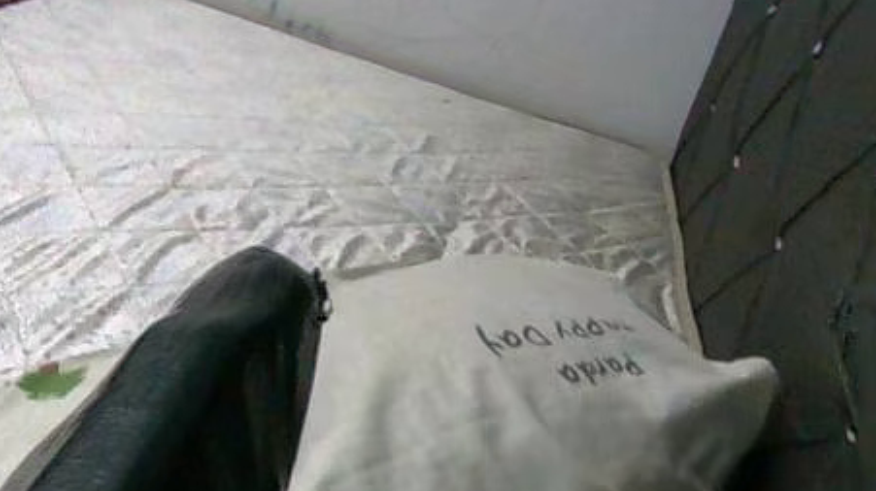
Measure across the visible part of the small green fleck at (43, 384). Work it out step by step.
Actual size: about 3.1 cm
Endpoints: (20, 387), (78, 382)
Size in pixels = sqrt((78 - 20)^2 + (387 - 382)^2) = 58 px
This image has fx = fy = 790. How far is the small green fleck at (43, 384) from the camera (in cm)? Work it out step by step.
Distance = focal length * actual size / size in pixels = 790 * 3.1 / 58 = 42.2 cm
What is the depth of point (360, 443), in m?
0.417
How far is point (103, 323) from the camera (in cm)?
68.0
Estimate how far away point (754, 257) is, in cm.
82.9
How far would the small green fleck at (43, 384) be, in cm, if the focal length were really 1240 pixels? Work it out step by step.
Distance = focal length * actual size / size in pixels = 1240 * 3.1 / 58 = 66.3 cm
